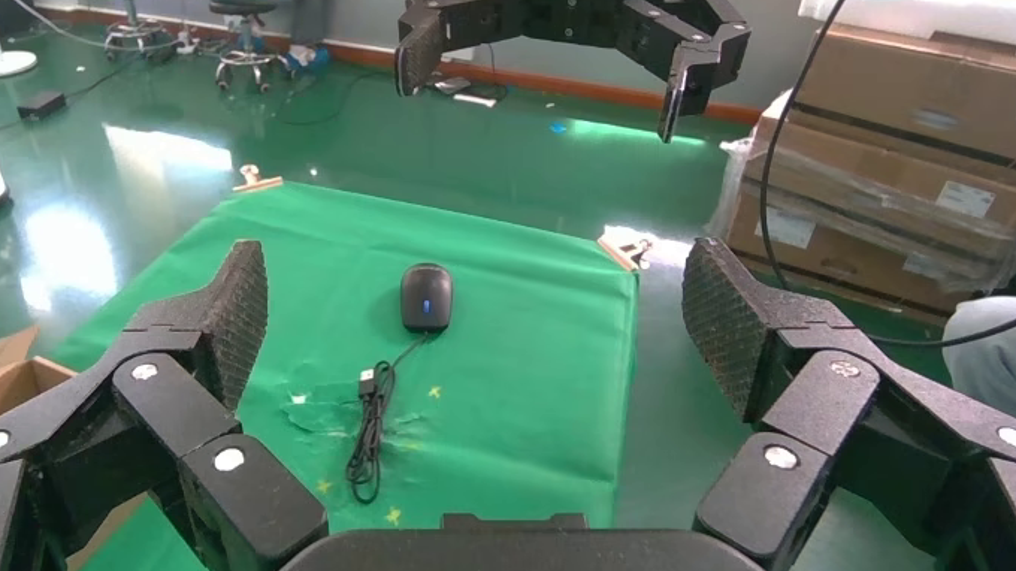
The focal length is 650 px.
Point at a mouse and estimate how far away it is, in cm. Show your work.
Location: (428, 280)
Edge pixels: (426, 263), (426, 334)
Size in pixels = 334 − 263 = 71 px
True size ≈ 8.3 cm
Depth = focal length × true size ÷ size in pixels = 650 × 8.3 ÷ 71 = 76.0 cm
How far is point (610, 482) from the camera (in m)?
0.58
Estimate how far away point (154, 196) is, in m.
2.30
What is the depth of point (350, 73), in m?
3.33
